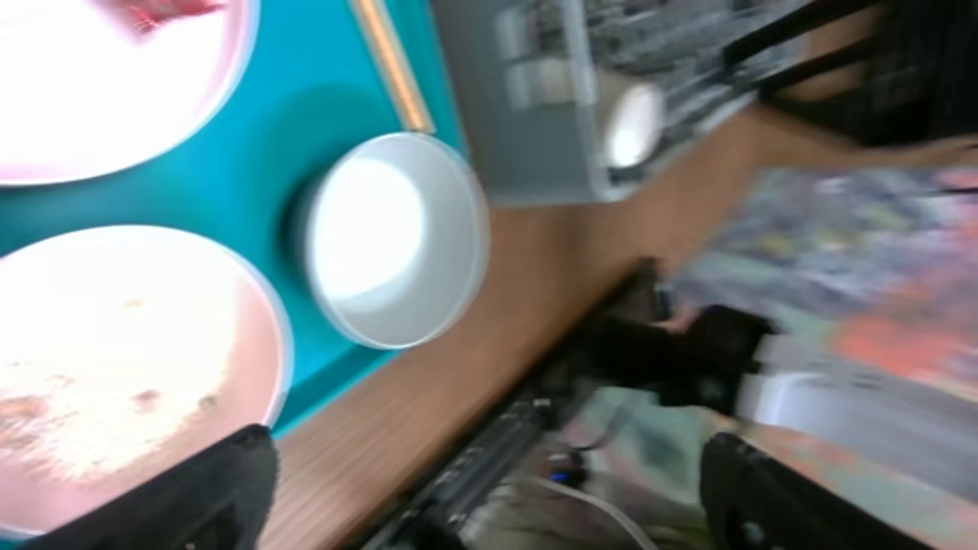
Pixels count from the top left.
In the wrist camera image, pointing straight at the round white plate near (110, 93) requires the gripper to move up.
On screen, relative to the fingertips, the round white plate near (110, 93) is higher.
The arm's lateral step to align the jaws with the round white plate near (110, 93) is 16 cm left.
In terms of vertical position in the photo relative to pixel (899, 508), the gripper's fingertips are further up.
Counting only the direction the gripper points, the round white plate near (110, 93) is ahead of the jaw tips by 15 cm.
